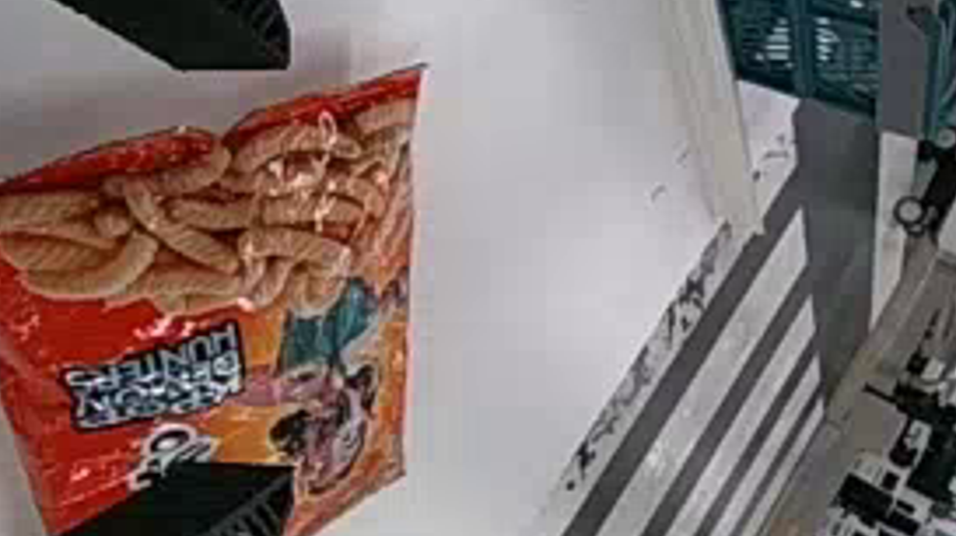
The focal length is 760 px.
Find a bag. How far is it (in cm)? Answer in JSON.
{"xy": [180, 268], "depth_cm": 23.4}
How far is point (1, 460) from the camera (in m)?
0.26
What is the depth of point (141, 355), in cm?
23.5
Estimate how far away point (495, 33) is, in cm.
37.1
